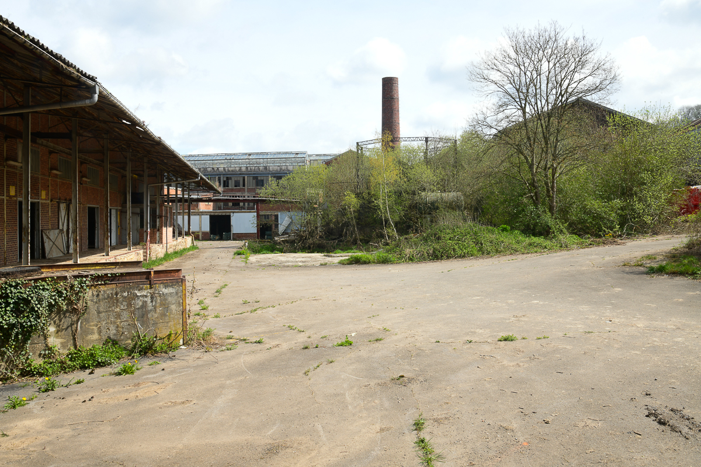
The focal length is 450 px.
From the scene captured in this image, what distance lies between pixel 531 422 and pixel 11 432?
181 inches

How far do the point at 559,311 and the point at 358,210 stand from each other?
19.3 meters

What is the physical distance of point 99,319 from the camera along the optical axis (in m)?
6.04

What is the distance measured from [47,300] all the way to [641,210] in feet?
75.4

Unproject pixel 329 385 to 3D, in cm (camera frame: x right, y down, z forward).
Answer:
(-23, 171, 501)

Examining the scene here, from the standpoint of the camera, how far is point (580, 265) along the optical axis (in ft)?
43.8

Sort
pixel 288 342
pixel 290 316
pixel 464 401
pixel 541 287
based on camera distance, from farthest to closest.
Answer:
pixel 541 287 → pixel 290 316 → pixel 288 342 → pixel 464 401

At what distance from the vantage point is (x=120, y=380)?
5.32 meters

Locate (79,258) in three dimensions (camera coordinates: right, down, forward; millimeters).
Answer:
(-8345, 782, 13695)

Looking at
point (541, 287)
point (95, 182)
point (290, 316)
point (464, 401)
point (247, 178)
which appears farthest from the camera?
point (247, 178)

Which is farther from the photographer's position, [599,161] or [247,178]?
[247,178]

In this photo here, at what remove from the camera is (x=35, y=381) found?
5.28 meters

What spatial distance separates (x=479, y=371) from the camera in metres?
5.22

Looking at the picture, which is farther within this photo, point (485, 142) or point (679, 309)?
point (485, 142)

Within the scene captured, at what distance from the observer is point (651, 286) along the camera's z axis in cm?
972

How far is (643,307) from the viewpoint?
8.03 metres

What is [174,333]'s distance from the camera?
657cm

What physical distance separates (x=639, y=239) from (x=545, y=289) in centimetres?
1213

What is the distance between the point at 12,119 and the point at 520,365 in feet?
45.4

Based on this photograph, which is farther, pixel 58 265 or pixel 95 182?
pixel 95 182

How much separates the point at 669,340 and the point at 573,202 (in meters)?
17.5

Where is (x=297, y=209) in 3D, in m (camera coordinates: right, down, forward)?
(-3.57, -1.62, 29.75)

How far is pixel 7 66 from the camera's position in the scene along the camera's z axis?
8.37 m
